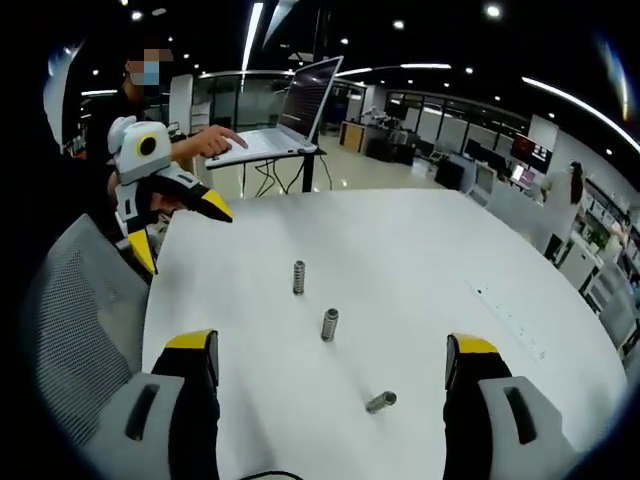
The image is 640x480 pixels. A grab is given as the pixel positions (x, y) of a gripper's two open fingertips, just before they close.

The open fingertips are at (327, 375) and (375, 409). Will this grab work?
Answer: No

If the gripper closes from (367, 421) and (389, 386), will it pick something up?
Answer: Yes

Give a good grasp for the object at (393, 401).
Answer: [[362, 425], [394, 383]]

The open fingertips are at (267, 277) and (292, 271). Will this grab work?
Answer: No

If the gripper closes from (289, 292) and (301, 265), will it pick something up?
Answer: Yes

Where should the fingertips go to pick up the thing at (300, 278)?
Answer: [[286, 279], [311, 280]]

